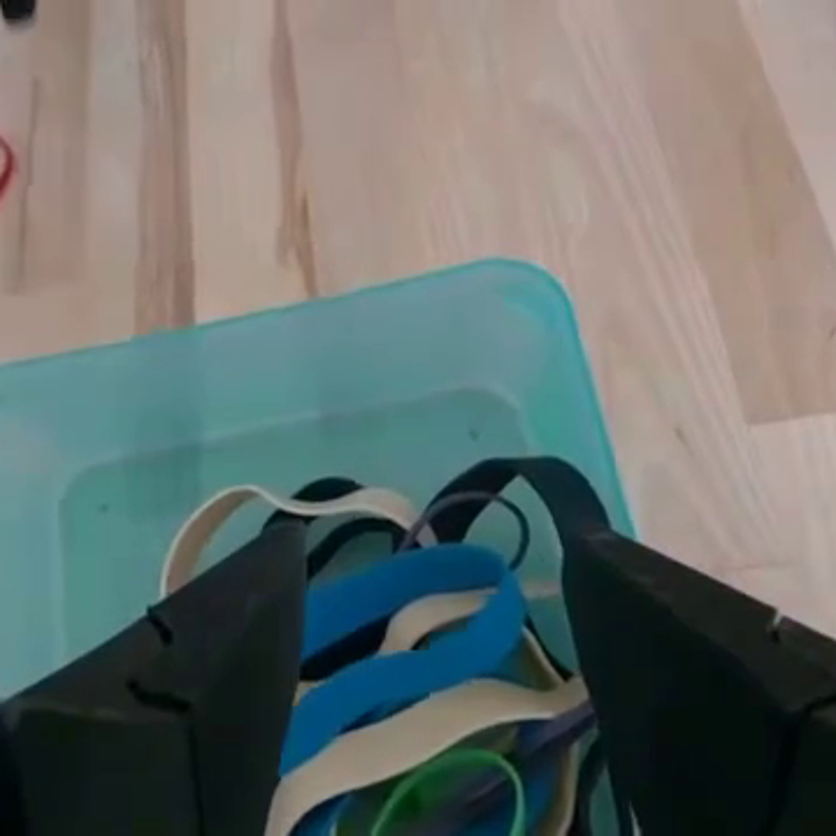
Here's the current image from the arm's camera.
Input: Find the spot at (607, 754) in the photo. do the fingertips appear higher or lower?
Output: Higher.
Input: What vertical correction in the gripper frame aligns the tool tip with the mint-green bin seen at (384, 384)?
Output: Down: 2.5 cm.
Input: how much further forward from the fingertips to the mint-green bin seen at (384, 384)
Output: 15.7 cm.
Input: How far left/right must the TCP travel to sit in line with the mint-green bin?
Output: Left: 0.2 cm.
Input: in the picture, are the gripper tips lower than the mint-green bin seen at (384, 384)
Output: Yes.
